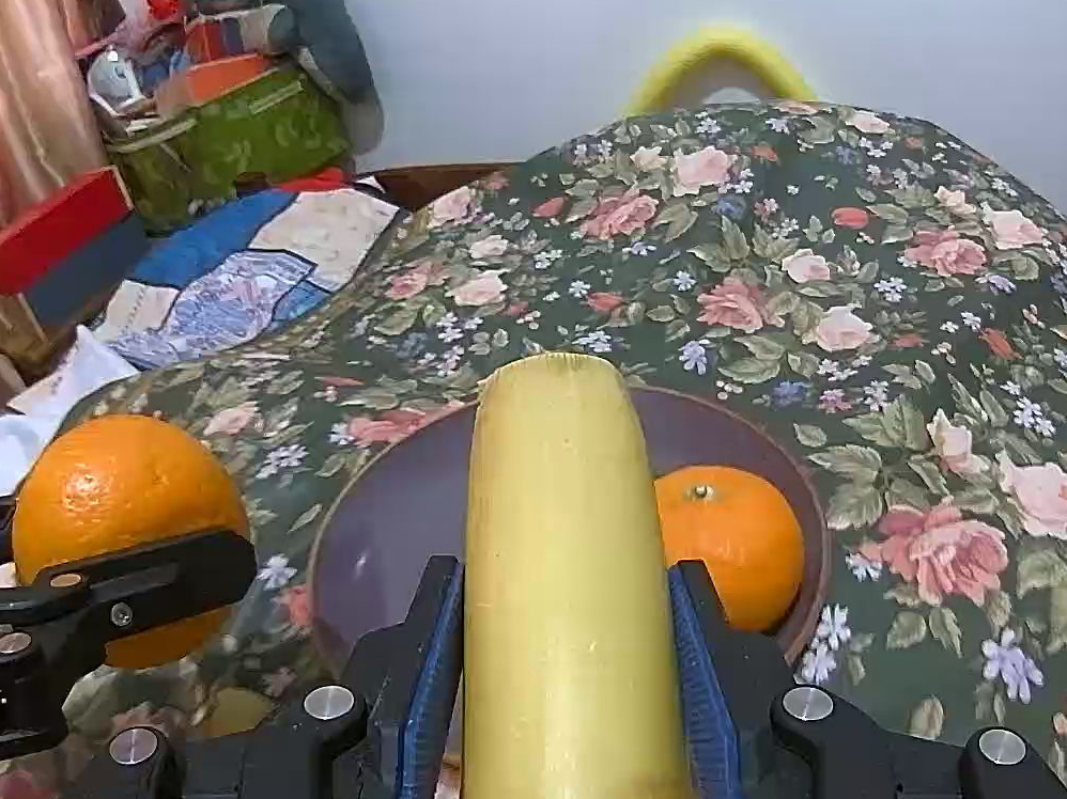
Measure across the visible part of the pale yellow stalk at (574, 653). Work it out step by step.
Physical span ≈ 3.1 cm
Edge pixels: (464, 653), (676, 653)
Apparent span = 676 - 464 = 212 px
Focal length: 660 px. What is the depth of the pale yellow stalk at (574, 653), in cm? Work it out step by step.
Depth = focal length · physical span / apparent span = 660 · 3.1 / 212 = 9.7 cm
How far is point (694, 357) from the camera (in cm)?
35.6
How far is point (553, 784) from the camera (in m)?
0.074
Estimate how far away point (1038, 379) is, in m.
0.300
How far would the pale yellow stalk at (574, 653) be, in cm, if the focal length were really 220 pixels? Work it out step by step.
Depth = focal length · physical span / apparent span = 220 · 3.1 / 212 = 3.2 cm
